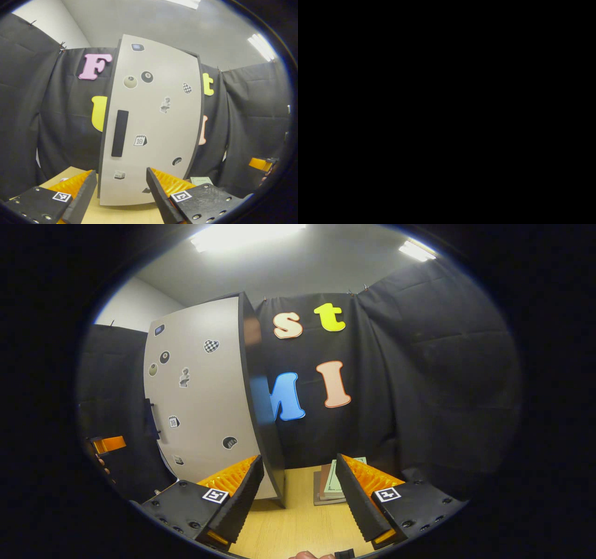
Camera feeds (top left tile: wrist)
(1) Need the closer of the spot at pixel (40, 170) and the spot at pixel (105, 45) to the camera.
A) the spot at pixel (105, 45) B) the spot at pixel (40, 170)
Solution: B
(2) How far is the spot at pixel (101, 101) from me, looking through this camera?
A) 153.6 centimetres B) 45.1 centimetres C) 83.2 centimetres
Solution: C
(3) Give me the direct distance from the spot at pixel (54, 46) to the spot at pixel (73, 137).
A) 110.8 centimetres B) 164.5 centimetres
Solution: A
(4) What's the camera's distance to the spot at pixel (73, 137)?
A) 24.4 centimetres B) 130.9 centimetres C) 74.7 centimetres D) 42.7 centimetres
Solution: C
(5) From where this photo was taken, how far away is the spot at pixel (37, 85)?
A) 13.9 centimetres B) 59.1 centimetres C) 121.7 centimetres D) 28.7 centimetres
Solution: B
